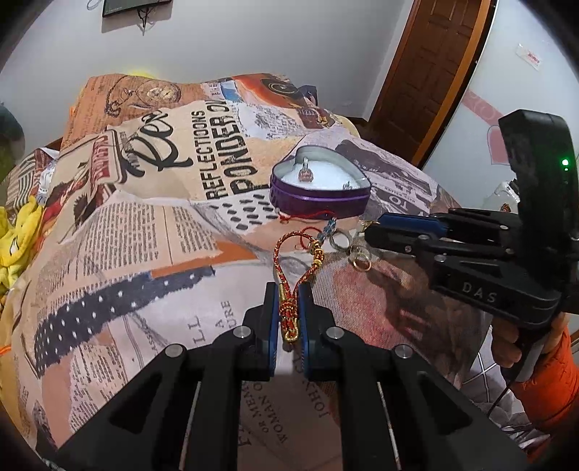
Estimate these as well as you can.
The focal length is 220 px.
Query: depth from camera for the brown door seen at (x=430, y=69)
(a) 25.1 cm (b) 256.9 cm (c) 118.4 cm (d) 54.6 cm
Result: c
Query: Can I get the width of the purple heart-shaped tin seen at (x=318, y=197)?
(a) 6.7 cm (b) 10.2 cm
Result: b
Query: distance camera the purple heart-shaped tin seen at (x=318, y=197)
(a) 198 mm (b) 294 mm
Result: a
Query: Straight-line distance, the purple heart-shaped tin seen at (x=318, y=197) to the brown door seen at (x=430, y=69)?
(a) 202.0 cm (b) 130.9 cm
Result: a
